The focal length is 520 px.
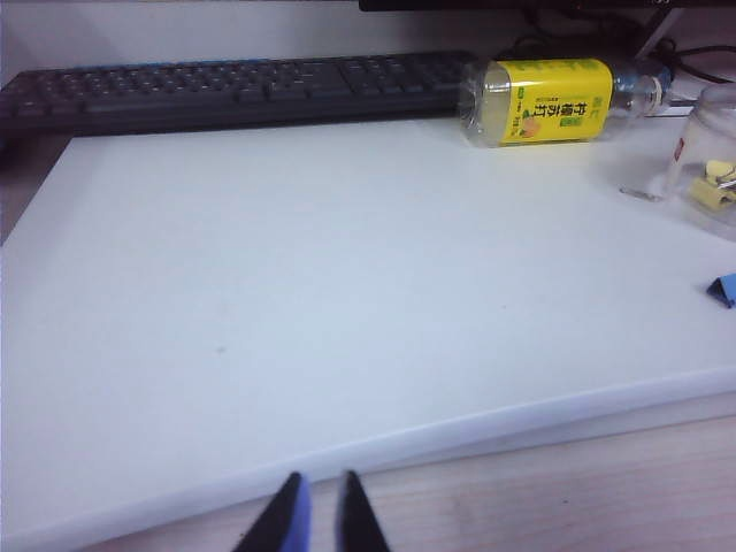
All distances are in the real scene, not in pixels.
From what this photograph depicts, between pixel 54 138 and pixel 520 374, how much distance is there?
41.4 cm

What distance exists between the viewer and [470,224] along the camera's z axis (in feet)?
1.062

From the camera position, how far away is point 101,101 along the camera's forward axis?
16.47 inches

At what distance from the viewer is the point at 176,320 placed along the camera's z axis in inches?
9.76

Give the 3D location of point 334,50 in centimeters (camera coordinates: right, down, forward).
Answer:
(-4.5, -23.3, 53.6)

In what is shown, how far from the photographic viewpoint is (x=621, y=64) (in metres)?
0.472

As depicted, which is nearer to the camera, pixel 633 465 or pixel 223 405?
pixel 223 405

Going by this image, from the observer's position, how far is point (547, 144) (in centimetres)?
42.4

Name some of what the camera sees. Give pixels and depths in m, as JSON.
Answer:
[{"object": "tiny yellowish binder clips", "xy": [715, 183], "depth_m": 0.332}, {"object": "white table", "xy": [344, 299], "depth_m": 0.263}]

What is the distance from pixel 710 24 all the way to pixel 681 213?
1.376 ft

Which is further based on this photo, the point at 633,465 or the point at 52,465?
the point at 633,465

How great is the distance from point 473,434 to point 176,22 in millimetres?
476

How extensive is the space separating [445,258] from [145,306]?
0.158 m

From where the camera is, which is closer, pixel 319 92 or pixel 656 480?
pixel 656 480

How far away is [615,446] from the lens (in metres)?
0.267

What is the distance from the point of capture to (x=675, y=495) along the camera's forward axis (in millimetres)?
247

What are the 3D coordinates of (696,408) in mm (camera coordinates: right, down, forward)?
(158, 65, 260)

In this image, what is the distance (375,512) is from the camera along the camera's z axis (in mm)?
234
